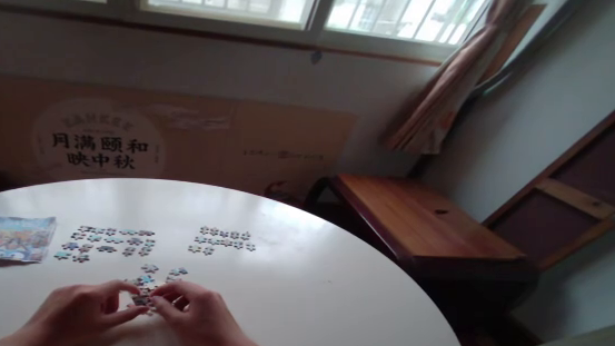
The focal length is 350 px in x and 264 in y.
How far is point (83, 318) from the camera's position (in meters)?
0.26

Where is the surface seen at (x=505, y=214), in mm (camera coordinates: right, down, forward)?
(686, 224, 1526)

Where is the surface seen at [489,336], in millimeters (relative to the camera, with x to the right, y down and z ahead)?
(654, 766, 1324)

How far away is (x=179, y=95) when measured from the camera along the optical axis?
4.845 feet

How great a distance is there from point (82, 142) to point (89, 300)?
136.8cm

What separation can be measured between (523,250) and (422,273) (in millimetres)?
372

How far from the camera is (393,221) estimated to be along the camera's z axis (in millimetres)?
1331

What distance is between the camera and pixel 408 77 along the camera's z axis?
1.79 m

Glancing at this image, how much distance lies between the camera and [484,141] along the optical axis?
1718mm

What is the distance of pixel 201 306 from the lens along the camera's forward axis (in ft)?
1.04

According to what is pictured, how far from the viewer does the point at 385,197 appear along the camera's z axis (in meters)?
1.53

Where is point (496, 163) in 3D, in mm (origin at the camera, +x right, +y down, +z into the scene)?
(666, -9, 1644)

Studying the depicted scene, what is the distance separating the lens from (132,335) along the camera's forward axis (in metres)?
0.31

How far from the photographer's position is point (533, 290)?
129.4 centimetres
